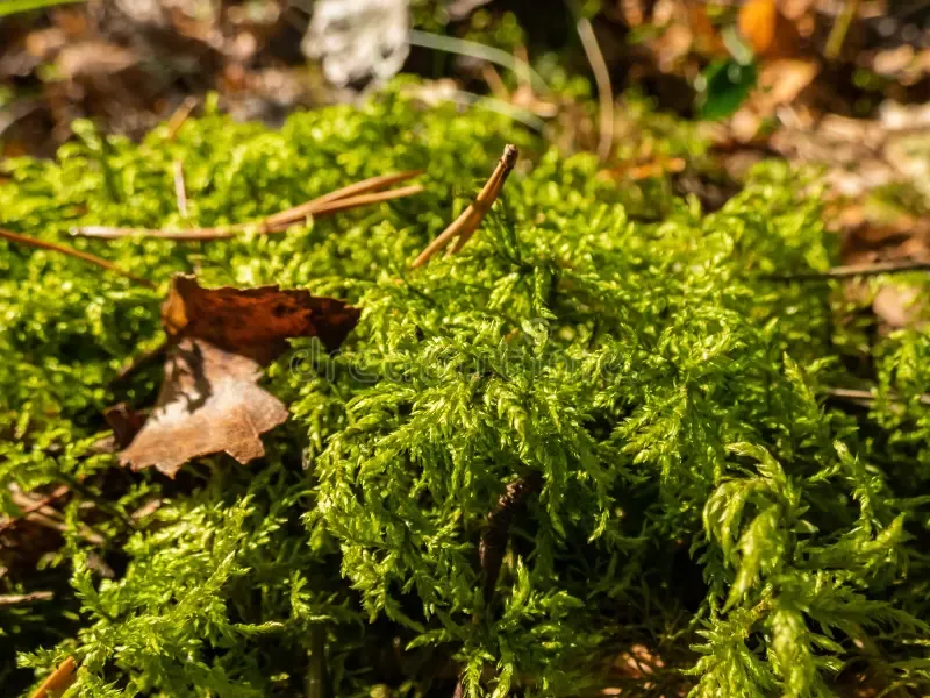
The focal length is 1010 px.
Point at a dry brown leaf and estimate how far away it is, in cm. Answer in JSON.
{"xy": [226, 369], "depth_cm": 12.6}
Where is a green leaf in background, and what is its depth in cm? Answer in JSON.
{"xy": [724, 88], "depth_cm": 21.8}
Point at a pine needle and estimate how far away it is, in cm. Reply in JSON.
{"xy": [280, 219], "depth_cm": 14.2}
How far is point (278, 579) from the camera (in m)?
0.115
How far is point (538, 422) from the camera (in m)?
0.106
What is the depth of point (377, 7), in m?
0.267
